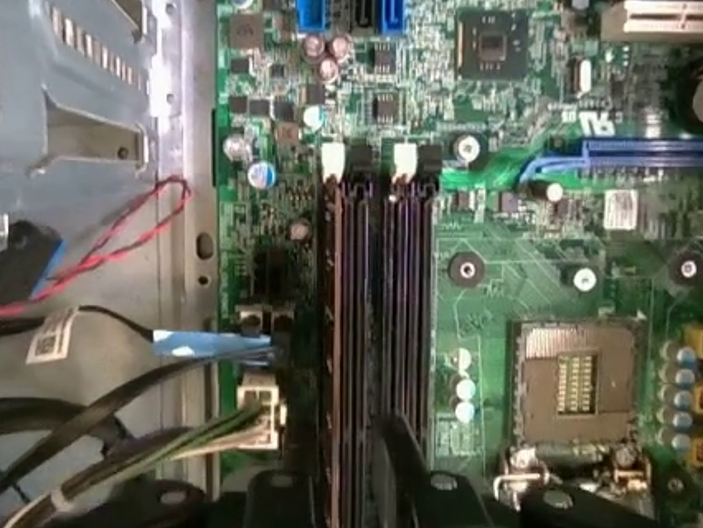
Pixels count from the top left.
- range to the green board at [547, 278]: 0.219 m
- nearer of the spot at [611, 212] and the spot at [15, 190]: the spot at [15, 190]
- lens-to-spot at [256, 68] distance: 0.197 m
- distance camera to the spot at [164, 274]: 0.215 m
